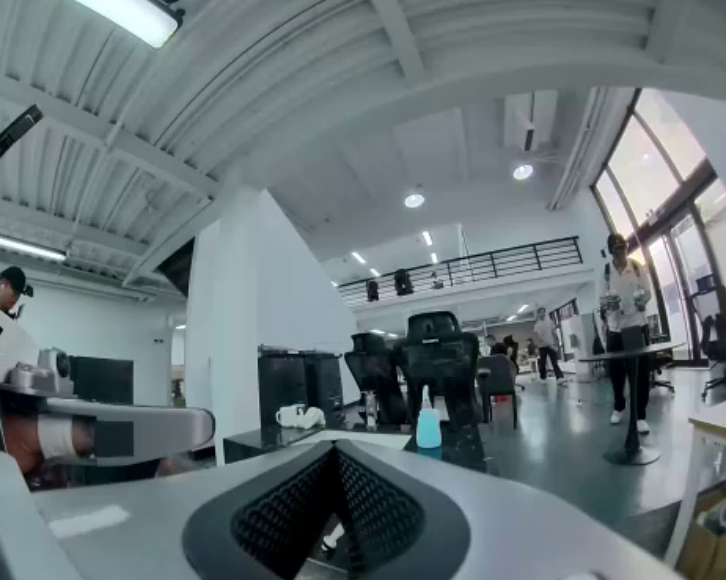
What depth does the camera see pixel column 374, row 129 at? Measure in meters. Approx. 1.477 m.
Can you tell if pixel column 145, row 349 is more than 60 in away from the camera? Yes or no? Yes.
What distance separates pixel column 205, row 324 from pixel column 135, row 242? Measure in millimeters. Approx. 1872 mm.
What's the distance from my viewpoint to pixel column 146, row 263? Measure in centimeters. Approx. 247.4 cm.
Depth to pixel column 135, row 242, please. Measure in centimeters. Approx. 234.3 cm.
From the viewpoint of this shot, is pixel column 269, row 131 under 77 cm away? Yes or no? No.
